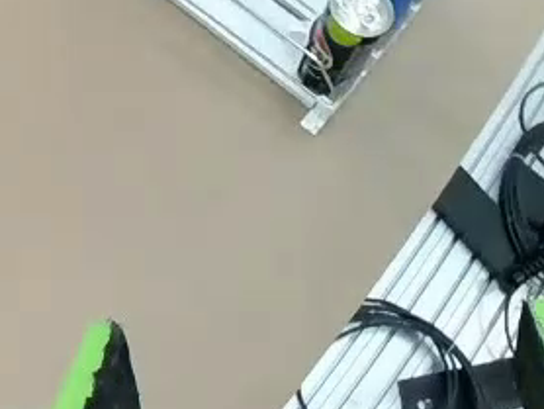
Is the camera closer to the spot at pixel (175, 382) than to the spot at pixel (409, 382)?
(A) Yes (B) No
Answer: A
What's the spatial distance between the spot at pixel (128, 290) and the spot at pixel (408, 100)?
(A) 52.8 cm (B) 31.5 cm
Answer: B
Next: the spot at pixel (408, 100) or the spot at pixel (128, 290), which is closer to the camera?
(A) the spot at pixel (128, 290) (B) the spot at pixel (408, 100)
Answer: A
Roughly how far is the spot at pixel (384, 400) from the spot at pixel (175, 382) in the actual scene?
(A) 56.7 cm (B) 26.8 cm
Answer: B
